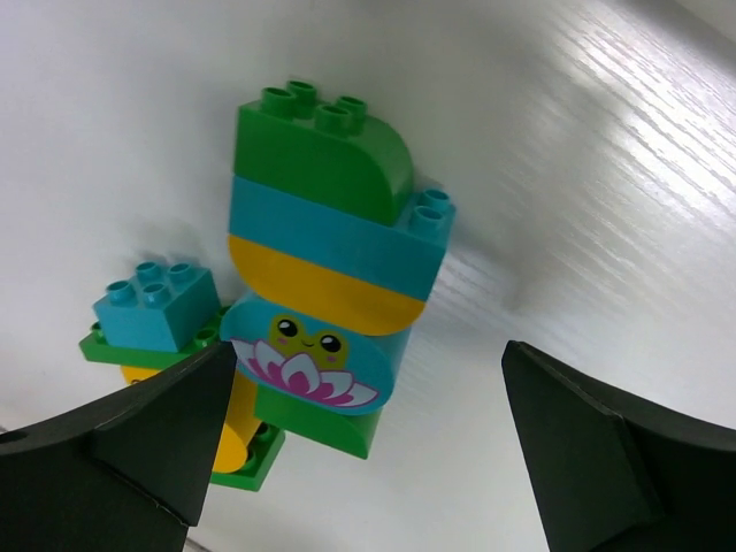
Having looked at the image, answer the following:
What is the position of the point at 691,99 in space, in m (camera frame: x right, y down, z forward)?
(0.082, -0.047, 0.116)

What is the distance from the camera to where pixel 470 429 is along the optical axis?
0.633ft

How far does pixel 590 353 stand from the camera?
161 mm

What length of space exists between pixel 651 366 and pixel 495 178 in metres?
0.088

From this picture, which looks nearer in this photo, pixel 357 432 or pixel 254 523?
pixel 357 432

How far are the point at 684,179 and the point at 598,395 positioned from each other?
0.074 m

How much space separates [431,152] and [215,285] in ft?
0.344

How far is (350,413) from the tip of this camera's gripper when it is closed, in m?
0.026

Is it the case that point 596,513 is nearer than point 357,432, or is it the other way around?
point 596,513

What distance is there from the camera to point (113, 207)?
17.9cm

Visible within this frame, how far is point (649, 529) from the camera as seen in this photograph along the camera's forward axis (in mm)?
72

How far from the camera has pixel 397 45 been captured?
0.126m

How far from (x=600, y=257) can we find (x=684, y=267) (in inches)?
0.97

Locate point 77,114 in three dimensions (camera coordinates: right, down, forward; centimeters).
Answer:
(-10.8, -6.0, 16.1)

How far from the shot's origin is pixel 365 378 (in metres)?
0.146

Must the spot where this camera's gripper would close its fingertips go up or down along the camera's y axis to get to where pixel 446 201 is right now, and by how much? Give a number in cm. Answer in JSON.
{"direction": "up", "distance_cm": 4.5}

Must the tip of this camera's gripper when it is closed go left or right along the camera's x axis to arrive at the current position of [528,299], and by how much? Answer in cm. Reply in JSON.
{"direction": "right", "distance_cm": 5.5}

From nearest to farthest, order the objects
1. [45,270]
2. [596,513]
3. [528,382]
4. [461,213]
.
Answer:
[596,513]
[528,382]
[461,213]
[45,270]

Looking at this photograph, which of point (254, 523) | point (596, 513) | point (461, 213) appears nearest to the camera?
point (596, 513)

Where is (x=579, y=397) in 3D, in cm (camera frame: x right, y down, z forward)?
(4.2, 2.4, 9.4)

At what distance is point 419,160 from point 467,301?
53mm

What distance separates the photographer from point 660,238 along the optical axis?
0.135m

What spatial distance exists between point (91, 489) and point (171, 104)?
124mm

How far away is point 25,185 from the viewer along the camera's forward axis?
7.23 inches

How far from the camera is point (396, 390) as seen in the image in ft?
0.629

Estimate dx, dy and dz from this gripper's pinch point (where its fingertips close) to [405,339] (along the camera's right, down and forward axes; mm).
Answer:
(13, -1, 8)
